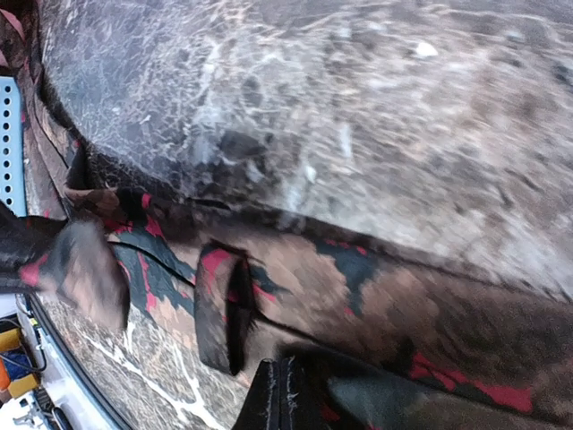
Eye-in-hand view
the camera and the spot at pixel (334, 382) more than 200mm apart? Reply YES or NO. NO.
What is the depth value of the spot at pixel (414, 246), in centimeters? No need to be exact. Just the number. 7
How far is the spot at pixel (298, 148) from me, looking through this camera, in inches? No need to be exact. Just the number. 3
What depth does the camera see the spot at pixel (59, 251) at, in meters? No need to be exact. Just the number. 0.08
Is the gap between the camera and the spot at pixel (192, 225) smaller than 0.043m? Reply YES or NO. NO.
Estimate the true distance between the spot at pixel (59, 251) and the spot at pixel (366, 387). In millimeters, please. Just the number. 100
